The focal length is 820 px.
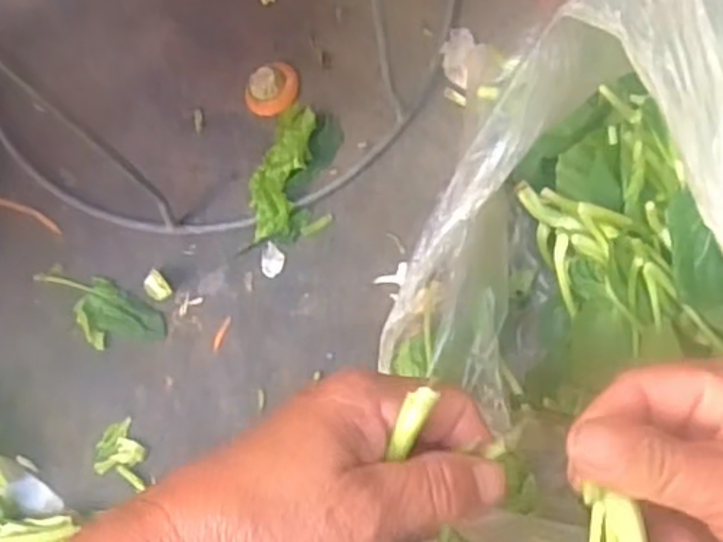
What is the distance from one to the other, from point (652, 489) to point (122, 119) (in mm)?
422

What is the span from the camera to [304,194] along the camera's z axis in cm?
53.7

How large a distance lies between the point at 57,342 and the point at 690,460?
420mm

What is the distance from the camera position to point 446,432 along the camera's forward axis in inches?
11.26

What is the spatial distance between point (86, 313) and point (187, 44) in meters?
0.197

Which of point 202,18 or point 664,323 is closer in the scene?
point 664,323

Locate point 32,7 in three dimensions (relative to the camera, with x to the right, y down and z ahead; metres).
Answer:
(-0.228, -0.183, 0.562)

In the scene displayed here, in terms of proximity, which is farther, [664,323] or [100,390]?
[100,390]

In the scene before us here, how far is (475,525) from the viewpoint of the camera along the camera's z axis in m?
0.446

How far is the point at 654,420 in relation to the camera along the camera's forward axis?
0.916ft

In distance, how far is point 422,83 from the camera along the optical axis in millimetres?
539

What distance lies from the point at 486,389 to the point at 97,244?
0.272 meters

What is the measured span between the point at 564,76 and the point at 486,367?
0.192 m

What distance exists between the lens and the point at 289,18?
55.9 centimetres

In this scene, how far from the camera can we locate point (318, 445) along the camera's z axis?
0.252 metres

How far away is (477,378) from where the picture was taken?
1.548 ft

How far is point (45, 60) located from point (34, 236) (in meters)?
0.121

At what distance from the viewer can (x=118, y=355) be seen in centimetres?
53.9

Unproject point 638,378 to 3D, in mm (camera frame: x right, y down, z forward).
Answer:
(93, 36, 281)

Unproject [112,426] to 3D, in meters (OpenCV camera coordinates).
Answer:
(-0.163, 0.102, 0.531)
